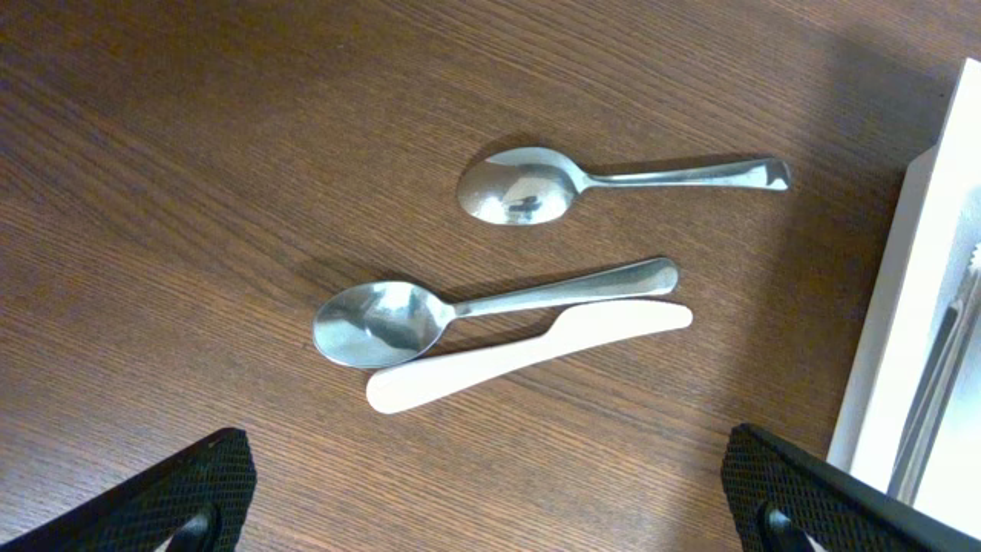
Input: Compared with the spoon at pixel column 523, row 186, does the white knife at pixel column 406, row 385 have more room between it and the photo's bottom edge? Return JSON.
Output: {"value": "no"}
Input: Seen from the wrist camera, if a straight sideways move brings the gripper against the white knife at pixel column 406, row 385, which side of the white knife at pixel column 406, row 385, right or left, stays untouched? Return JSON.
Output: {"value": "left"}
